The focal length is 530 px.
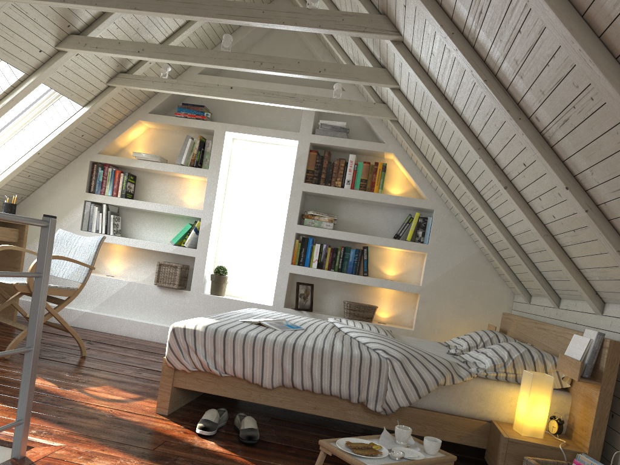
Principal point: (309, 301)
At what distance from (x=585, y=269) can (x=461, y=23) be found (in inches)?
45.5

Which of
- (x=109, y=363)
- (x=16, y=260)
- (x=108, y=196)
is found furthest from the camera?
(x=108, y=196)

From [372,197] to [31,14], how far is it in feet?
8.10

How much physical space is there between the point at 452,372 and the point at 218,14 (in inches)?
76.9

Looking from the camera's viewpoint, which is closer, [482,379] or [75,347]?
[482,379]

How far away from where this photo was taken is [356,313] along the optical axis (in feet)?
13.7

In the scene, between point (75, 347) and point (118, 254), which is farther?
point (118, 254)

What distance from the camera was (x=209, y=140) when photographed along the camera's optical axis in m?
4.33

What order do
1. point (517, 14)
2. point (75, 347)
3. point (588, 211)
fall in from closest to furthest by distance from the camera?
point (517, 14) < point (588, 211) < point (75, 347)

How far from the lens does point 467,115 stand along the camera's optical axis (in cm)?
231

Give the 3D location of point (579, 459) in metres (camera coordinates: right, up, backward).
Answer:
(0.99, -0.58, -1.95)

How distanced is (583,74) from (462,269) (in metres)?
2.85

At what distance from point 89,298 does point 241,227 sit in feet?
4.64

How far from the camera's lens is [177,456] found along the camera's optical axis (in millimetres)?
2035

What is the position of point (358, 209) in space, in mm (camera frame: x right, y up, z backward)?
(393, 756, -4351)

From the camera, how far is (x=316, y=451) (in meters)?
2.35

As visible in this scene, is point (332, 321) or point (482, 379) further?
point (332, 321)

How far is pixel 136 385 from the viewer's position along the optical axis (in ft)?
9.67

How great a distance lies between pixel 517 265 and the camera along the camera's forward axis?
10.9 ft

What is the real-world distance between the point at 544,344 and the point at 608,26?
1.87 m

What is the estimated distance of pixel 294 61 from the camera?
305 centimetres

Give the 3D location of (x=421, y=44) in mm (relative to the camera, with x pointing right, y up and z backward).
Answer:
(467, 1076, -2228)

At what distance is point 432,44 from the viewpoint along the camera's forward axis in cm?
213
